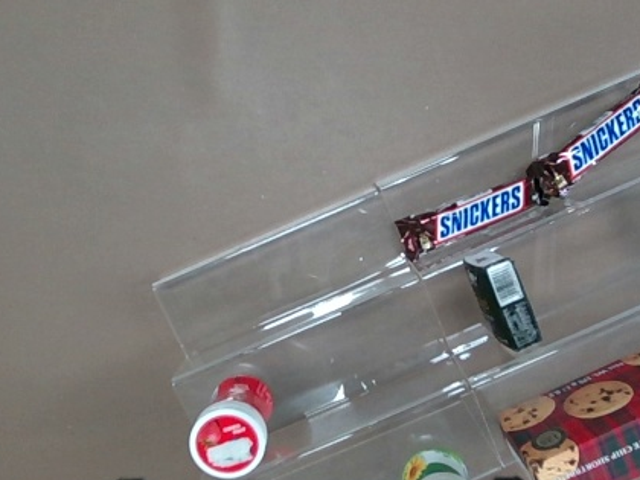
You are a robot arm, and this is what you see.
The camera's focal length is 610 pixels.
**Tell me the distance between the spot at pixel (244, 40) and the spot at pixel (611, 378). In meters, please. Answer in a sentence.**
distance from the spot at pixel (244, 40) to the spot at pixel (611, 378) is roughly 0.427 m

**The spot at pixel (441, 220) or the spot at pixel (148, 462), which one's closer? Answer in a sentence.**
From the camera's viewpoint, the closer of the spot at pixel (148, 462) and the spot at pixel (441, 220) is the spot at pixel (441, 220).

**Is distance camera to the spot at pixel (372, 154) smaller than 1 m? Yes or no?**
yes

